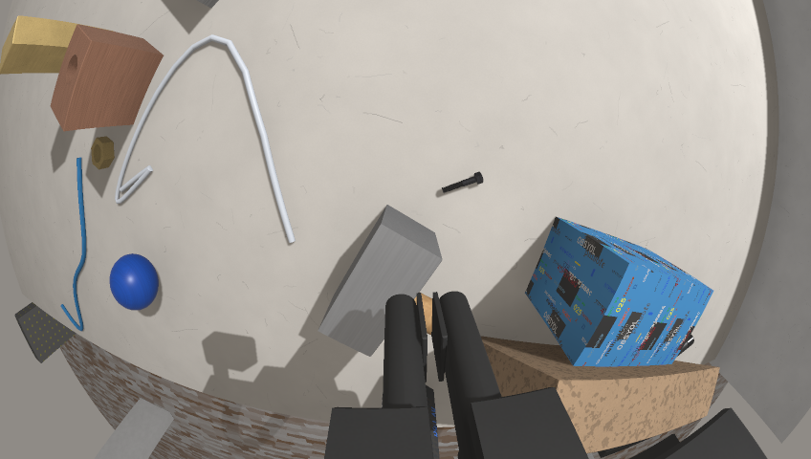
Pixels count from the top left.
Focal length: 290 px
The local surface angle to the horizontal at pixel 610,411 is 29 degrees.
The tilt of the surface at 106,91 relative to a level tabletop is 90 degrees.
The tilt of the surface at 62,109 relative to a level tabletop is 1 degree.
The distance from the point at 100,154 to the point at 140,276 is 128 mm.
